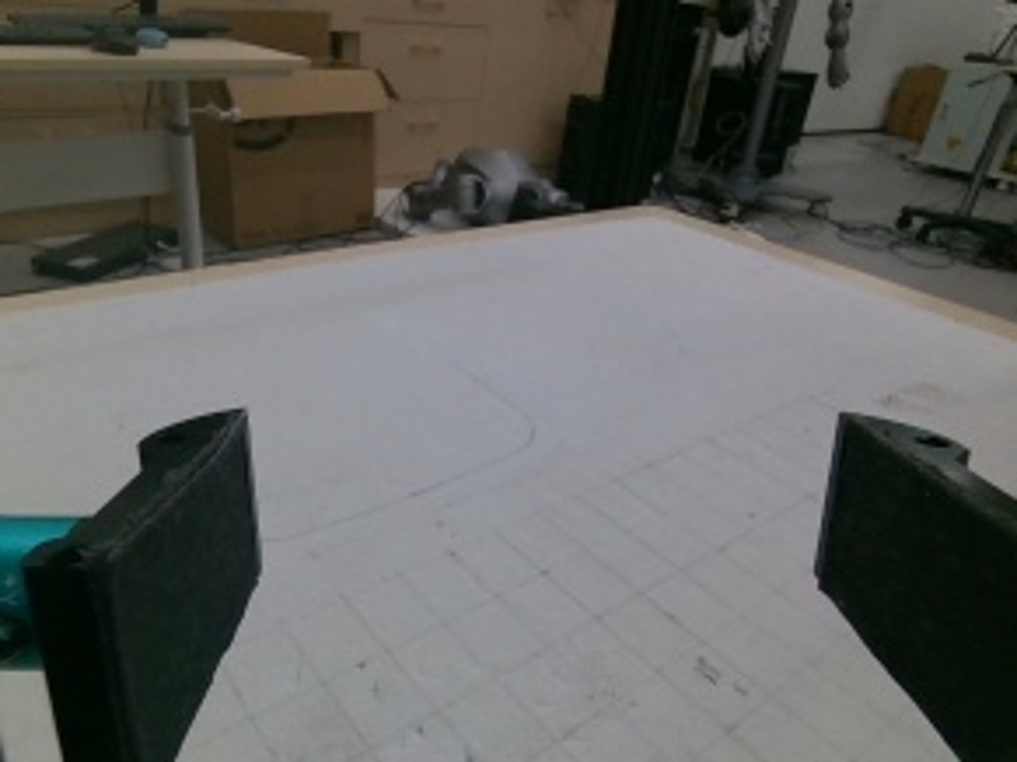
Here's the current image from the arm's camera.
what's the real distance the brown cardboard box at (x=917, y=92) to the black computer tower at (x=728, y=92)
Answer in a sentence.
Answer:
The distance of the brown cardboard box at (x=917, y=92) from the black computer tower at (x=728, y=92) is about 205.3 centimetres.
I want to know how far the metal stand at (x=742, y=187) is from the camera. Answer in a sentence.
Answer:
The range from the camera to the metal stand at (x=742, y=187) is 341.4 centimetres.
